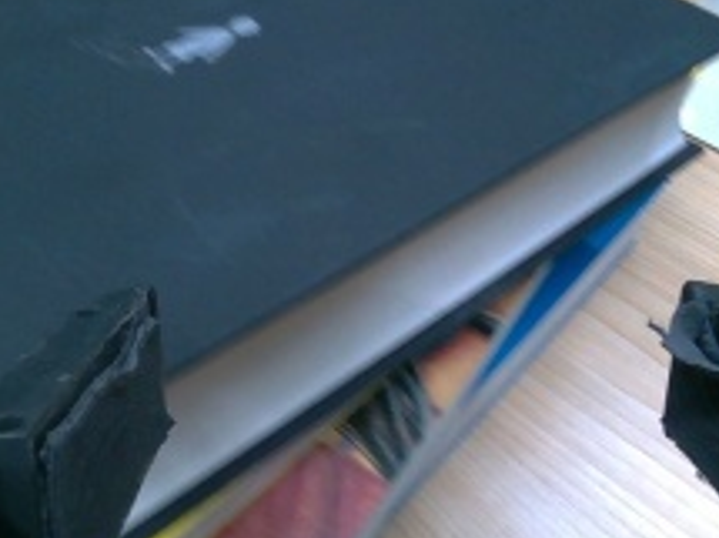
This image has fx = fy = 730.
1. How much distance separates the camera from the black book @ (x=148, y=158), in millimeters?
around 148 millimeters
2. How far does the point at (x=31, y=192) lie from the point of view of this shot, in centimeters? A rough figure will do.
around 14 centimeters
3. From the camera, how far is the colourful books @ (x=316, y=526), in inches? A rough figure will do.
around 6 inches
